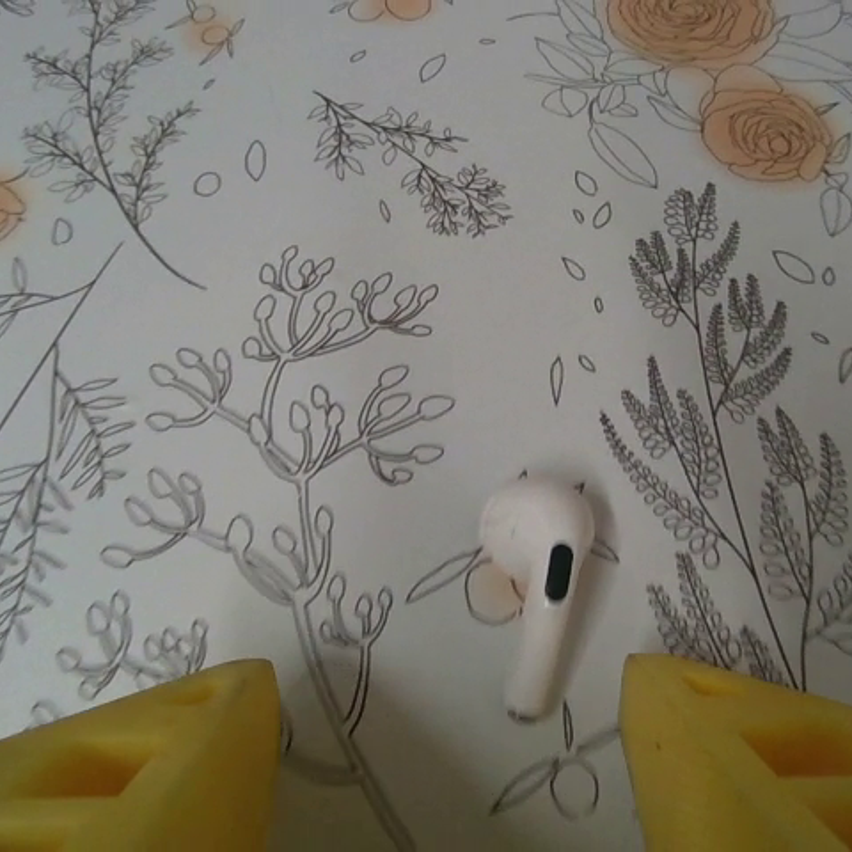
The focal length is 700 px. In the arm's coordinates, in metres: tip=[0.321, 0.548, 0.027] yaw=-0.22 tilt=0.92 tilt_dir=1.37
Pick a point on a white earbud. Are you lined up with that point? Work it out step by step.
White earbud: at (536, 524)
Spot straight below the gripper: (451, 694)
Offset right in the picture ≈ 0.013 m
Offset up in the picture ≈ 0.022 m
Picture right, in the arm's axes = (cos(yaw), sin(yaw)) = (cos(-0.22), sin(-0.22)) = (0.976, -0.218)
Picture up, in the arm's axes = (-sin(yaw), cos(yaw)) = (0.218, 0.976)
Move = offset right × picture right + offset up × picture up = 0.013 × (0.976, -0.218) + 0.022 × (0.218, 0.976) = (0.017, 0.019) m
Target = tip + move = (0.321, 0.548) + (0.017, 0.019) = (0.338, 0.567) m
Distance to move = √(0.017² + 0.019²) = 0.025 m
Lined up (within 0.02 m)? 0.025 ≥ 0.02, so no
